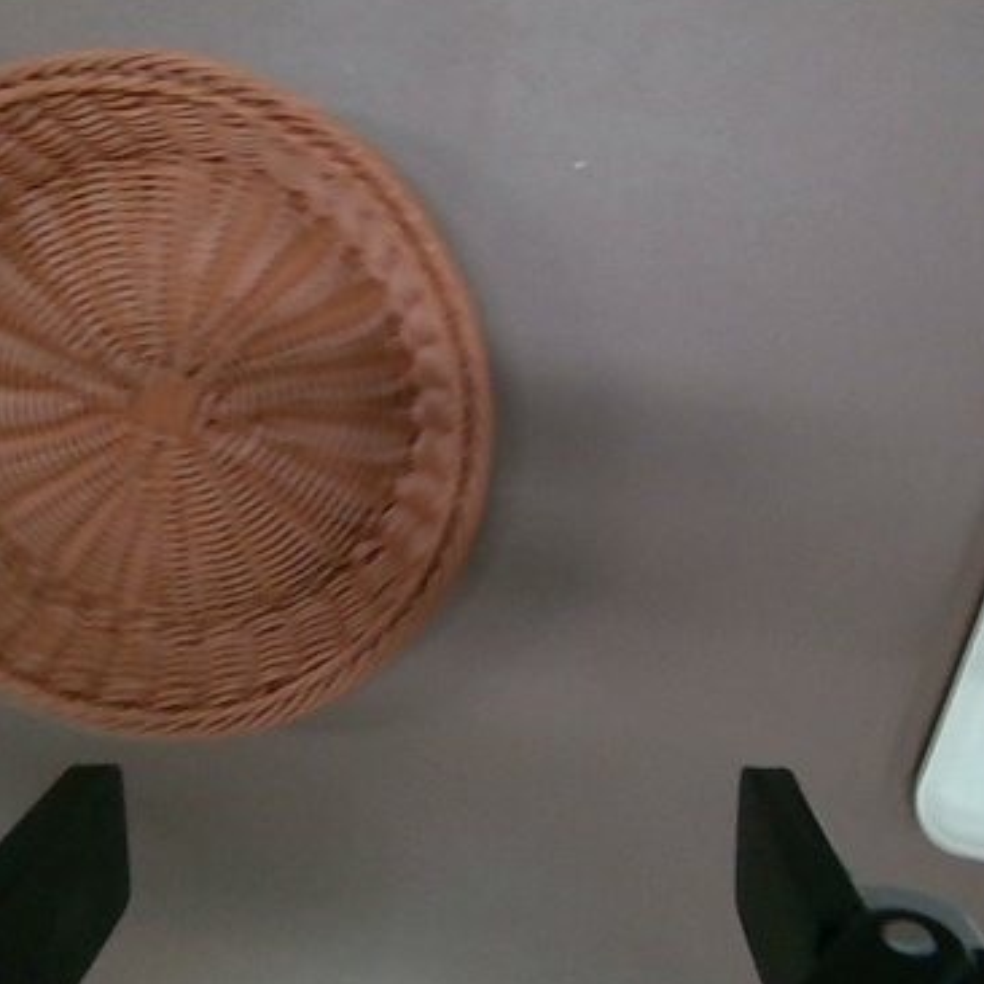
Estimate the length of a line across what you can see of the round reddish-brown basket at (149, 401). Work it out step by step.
Physical size: about 28.8 cm
Opposite edges: (146, 55), (146, 732)
Apparent size = 732 - 55 = 677 px
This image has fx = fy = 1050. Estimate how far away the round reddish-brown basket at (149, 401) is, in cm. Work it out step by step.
Depth = focal length * physical size / apparent size = 1050 * 28.8 / 677 = 44.7 cm
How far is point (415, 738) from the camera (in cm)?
52.4
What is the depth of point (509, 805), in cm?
53.3
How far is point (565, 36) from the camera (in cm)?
44.8
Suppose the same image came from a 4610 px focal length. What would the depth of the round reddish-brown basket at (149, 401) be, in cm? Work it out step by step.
Depth = focal length * physical size / apparent size = 4610 * 28.8 / 677 = 196.1 cm
